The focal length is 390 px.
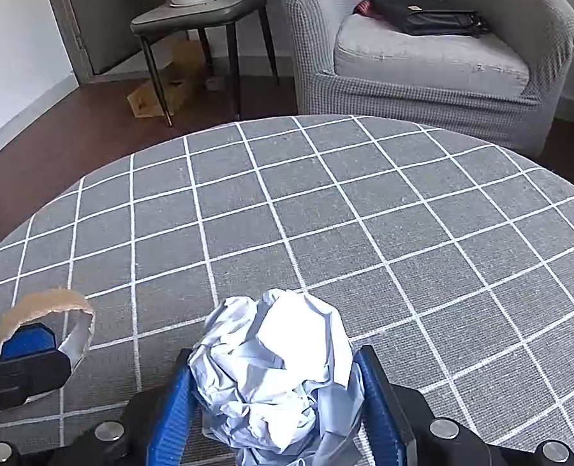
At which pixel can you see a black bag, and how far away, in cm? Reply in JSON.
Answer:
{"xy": [424, 9], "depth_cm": 90.1}

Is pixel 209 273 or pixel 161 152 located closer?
pixel 209 273

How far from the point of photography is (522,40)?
2.538 ft

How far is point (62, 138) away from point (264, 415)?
71.88 inches

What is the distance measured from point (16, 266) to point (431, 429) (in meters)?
0.245

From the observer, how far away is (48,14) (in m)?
1.668

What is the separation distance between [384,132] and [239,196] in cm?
11.3

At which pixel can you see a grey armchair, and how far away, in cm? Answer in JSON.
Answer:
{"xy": [430, 41], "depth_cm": 84.6}

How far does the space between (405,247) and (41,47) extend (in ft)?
7.694

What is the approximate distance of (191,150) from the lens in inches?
10.39

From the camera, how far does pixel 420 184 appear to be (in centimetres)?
22.3

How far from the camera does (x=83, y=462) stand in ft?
0.203

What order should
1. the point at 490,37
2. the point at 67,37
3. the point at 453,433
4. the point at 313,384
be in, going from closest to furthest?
the point at 453,433, the point at 313,384, the point at 490,37, the point at 67,37

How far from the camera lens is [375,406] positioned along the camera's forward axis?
0.296 ft

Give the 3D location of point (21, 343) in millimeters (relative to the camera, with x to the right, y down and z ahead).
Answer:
(-115, 47, 136)

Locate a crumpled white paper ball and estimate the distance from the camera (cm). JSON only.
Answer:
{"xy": [277, 385], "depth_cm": 9.0}

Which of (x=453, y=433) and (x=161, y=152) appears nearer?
(x=453, y=433)

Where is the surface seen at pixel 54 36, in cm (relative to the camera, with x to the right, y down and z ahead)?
(-132.3, -116.1, 176.2)

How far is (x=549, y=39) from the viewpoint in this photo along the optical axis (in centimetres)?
66.3

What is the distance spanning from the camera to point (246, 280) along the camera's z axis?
184 mm
